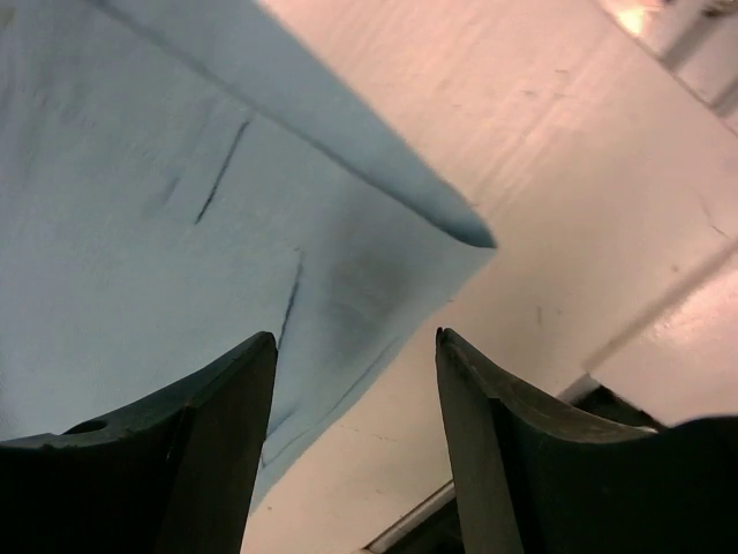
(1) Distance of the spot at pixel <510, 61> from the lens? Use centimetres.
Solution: 15.5 centimetres.
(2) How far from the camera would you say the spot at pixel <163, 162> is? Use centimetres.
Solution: 17.8 centimetres.
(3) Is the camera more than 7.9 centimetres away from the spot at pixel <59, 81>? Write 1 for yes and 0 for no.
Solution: 1
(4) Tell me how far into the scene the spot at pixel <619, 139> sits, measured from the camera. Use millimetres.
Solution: 166 millimetres.
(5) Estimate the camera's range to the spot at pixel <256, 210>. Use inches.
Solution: 7.4 inches.
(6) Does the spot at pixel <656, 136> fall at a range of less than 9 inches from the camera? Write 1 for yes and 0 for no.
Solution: 1
